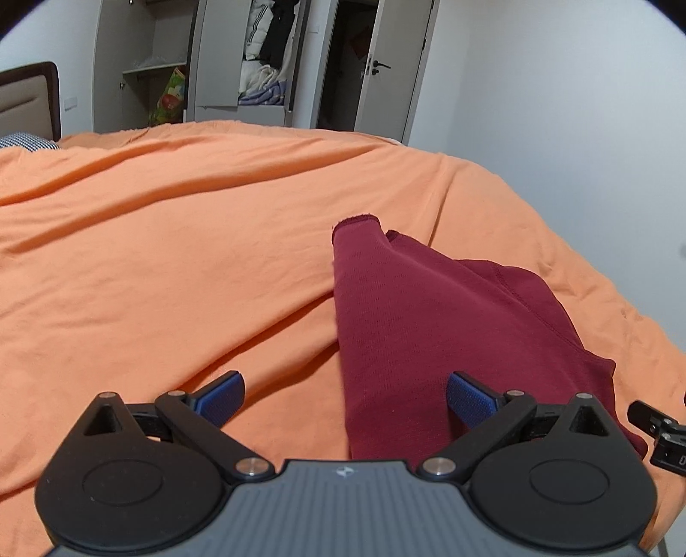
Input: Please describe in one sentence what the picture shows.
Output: A black and grey gripper with blue pads is positioned in front of a dark red cloth item lying on an orange bedspread, with an open wardrobe and a partly open door in the background.
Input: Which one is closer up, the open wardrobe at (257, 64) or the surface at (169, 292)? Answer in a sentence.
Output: Out of the open wardrobe at (257, 64) and the surface at (169, 292), closest to the camera is the surface at (169, 292).
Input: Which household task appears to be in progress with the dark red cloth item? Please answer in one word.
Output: Folding
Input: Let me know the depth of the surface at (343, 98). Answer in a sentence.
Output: The surface at (343, 98) lies at roughly 3.56 m from the camera.
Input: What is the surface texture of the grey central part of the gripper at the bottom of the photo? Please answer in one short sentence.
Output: The grey central part has a ribbed surface with parallel ridges.
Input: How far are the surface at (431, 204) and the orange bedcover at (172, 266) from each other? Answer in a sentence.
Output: The actual distance between the surface at (431, 204) and the orange bedcover at (172, 266) is close to 0.41 m.
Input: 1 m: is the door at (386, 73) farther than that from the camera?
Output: yes
